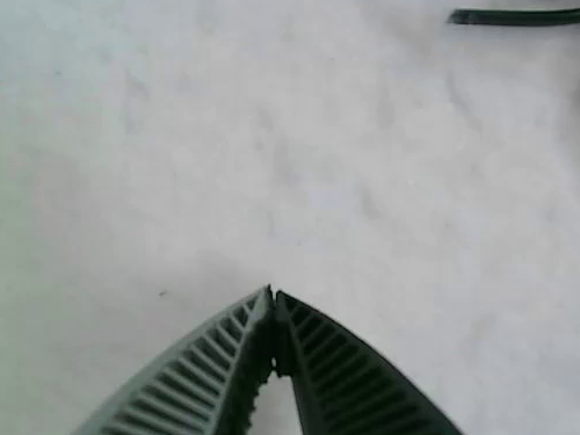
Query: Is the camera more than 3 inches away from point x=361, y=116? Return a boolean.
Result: true
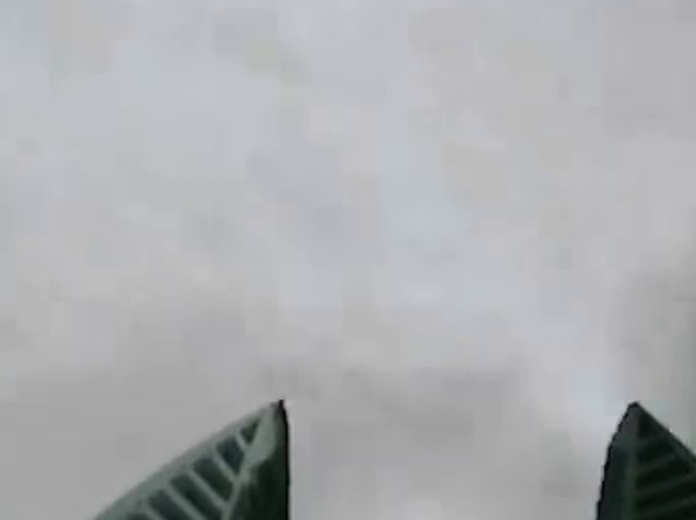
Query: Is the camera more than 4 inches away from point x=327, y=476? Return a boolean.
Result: true
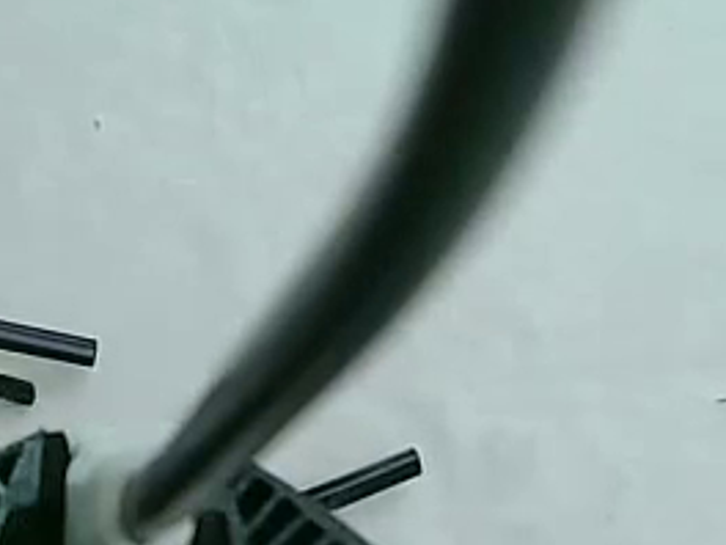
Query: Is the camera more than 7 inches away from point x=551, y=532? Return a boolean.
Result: true
